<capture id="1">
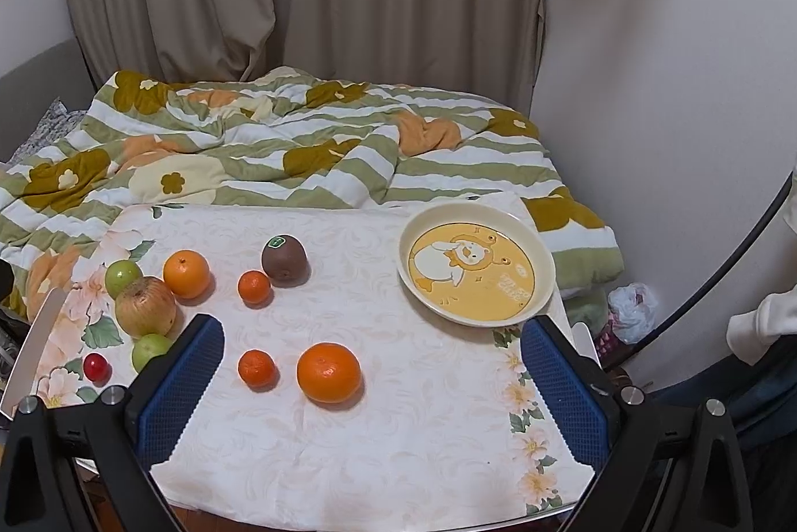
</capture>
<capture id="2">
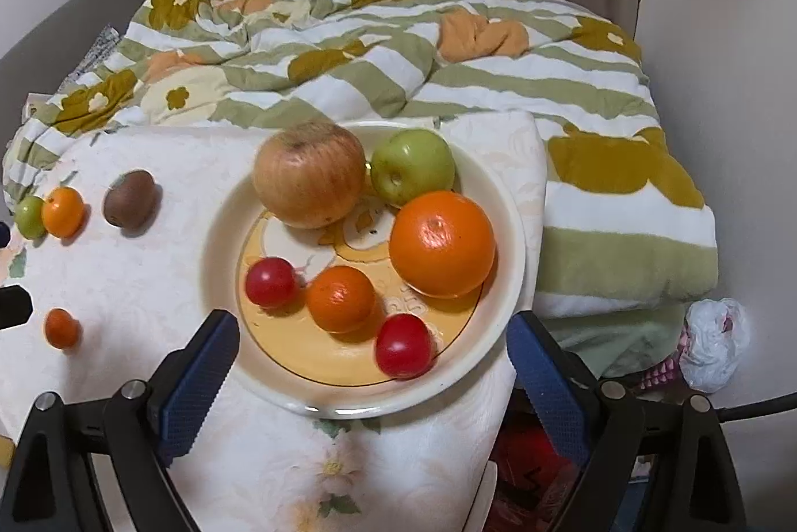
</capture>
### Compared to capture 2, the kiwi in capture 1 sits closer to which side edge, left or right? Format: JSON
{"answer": "right"}

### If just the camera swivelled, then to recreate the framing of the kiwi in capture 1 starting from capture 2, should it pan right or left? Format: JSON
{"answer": "left"}

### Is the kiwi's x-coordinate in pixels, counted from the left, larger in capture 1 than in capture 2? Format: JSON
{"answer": "yes"}

